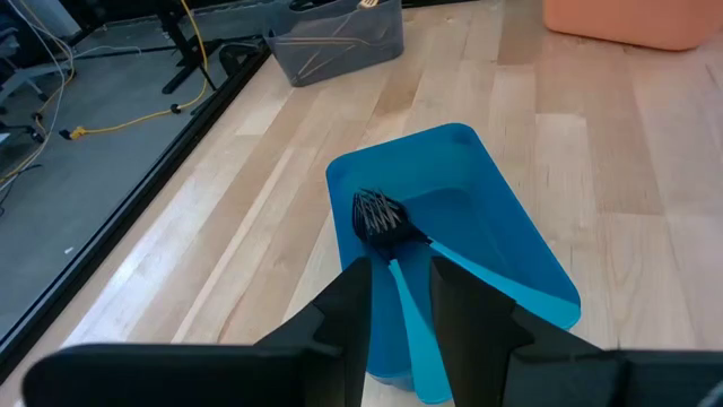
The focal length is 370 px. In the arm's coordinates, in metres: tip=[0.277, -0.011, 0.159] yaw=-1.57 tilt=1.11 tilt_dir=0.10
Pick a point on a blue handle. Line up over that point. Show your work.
Blue handle: pixel (433, 389)
Spot straight below the gripper: (426, 386)
Offset right in the image: about 0.003 m
Offset up in the image: about -0.001 m
Image right, in the arm's axes = (cos(yaw), sin(yaw)) = (cos(-1.57), sin(-1.57)) = (0.001, -1.000)
Image up, in the arm's axes = (-sin(yaw), cos(yaw)) = (1.000, 0.001)
Move = offset right * image right + offset up * image up = 0.003 * (0.001, -1.000) + (-0.001) * (1.000, 0.001) = (-0.001, -0.003) m
Target = tip + move = (0.277, -0.011) + (-0.001, -0.003) = (0.276, -0.014) m
Length of the move = sqrt((-0.001)^2 + (-0.003)^2) = 0.003 m
Already lined up (within 0.02 m)? 0.003 < 0.02, so yes
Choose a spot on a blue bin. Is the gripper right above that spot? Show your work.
Blue bin: pixel (433, 169)
Spot straight below the gripper: (426, 386)
Offset right in the image: about 0.025 m
Offset up in the image: about 0.193 m
Image right, in the arm's axes = (cos(yaw), sin(yaw)) = (cos(-1.57), sin(-1.57)) = (0.001, -1.000)
Image up, in the arm's axes = (-sin(yaw), cos(yaw)) = (1.000, 0.001)
Move = offset right * image right + offset up * image up = 0.025 * (0.001, -1.000) + 0.193 * (1.000, 0.001) = (0.193, -0.025) m
Target = tip + move = (0.277, -0.011) + (0.193, -0.025) = (0.470, -0.036) m
Length of the move = sqrt(0.193^2 + (-0.025)^2) = 0.195 m
Lined up (within 0.02 m)? 0.195 >= 0.02, so no
